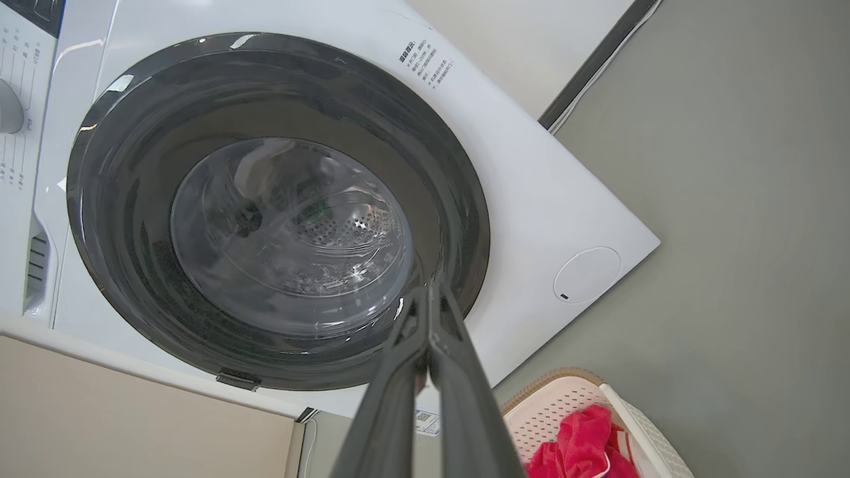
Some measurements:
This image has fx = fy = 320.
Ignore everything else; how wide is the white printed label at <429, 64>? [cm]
I'd estimate 3.1 cm.

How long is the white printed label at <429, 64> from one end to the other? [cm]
4.8 cm, roughly.

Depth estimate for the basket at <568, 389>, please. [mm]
Approximately 414 mm.

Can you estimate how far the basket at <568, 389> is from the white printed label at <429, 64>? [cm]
I get 42.1 cm.

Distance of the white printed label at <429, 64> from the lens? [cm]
Estimated at 31.9 cm.

